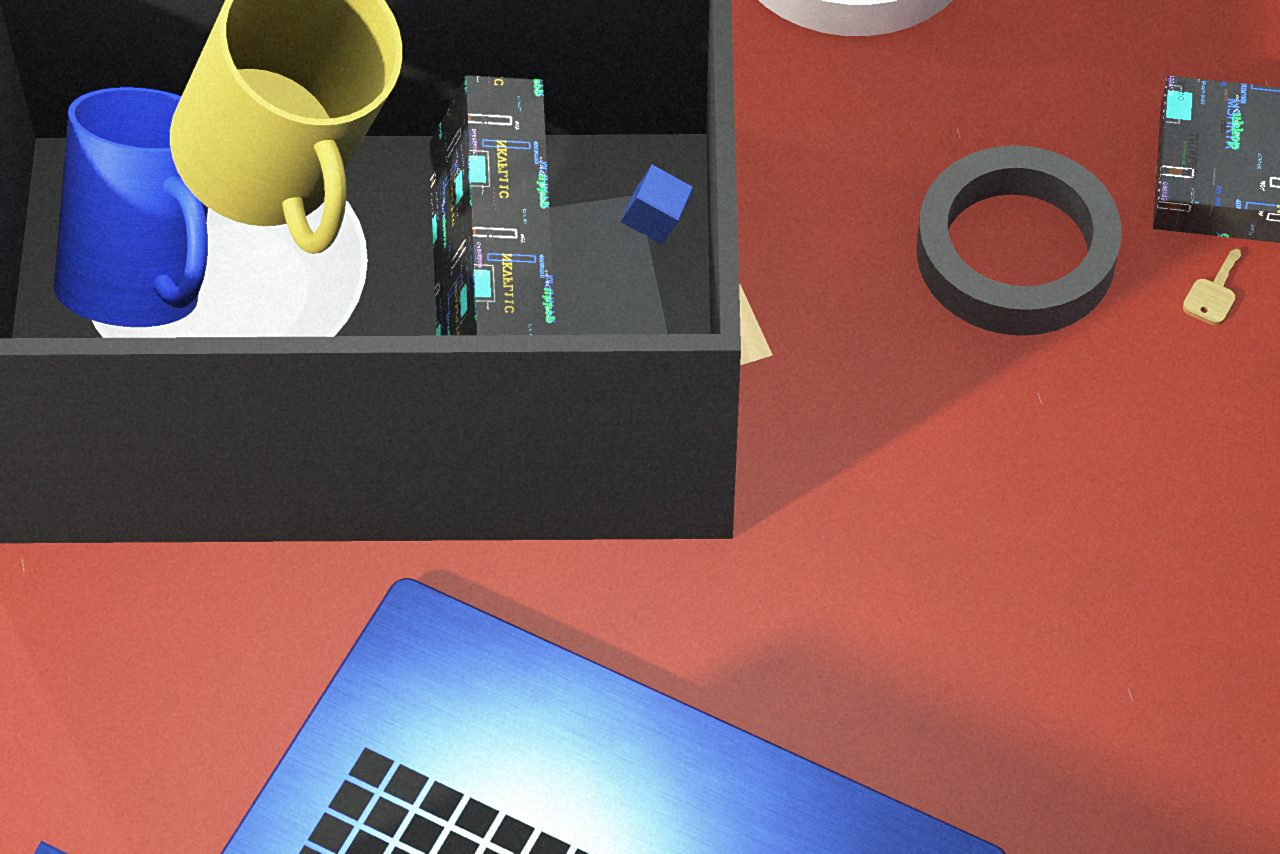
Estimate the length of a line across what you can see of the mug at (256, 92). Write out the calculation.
Actual span ≈ 8.6 cm
Endpoints: (194, 69), (365, 134)
Span in the image = √((365 − 194)² + (134 − 69)²) = 183 px
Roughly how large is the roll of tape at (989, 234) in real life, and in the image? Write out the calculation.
Actual span ≈ 10.4 cm
Endpoints: (919, 220), (1116, 260)
Span in the image = √((1116 − 919)² + (260 − 220)²) = 201 px
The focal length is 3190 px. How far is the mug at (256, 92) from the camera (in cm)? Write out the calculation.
Distance from the camera = focal length × actual span / span in the image = 3190 × 8.6 / 183 = 149.9 cm
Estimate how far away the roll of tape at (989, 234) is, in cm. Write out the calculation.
Distance from the camera = focal length × actual span / span in the image = 3190 × 10.4 / 201 = 165.1 cm
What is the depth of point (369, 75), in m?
1.522
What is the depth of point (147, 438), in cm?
150.9
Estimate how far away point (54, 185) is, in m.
1.706
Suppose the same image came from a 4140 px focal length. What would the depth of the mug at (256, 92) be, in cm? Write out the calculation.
Distance from the camera = focal length × actual span / span in the image = 4140 × 8.6 / 183 = 194.6 cm
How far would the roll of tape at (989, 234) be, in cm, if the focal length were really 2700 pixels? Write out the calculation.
Distance from the camera = focal length × actual span / span in the image = 2700 × 10.4 / 201 = 139.7 cm
